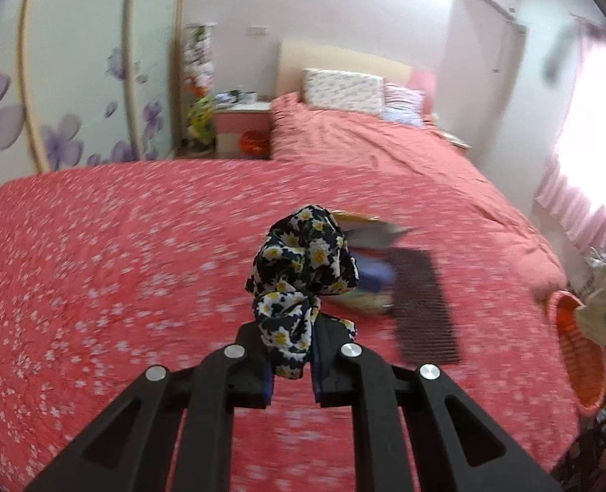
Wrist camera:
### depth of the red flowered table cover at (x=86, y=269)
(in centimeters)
about 21.3 centimeters

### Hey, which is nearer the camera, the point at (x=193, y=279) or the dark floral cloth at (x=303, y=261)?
the dark floral cloth at (x=303, y=261)

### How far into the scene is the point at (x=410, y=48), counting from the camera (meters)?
about 1.639 meters

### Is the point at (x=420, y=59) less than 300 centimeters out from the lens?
yep

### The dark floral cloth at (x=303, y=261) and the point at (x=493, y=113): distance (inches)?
about 132.6 inches

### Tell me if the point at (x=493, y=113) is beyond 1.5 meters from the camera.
yep

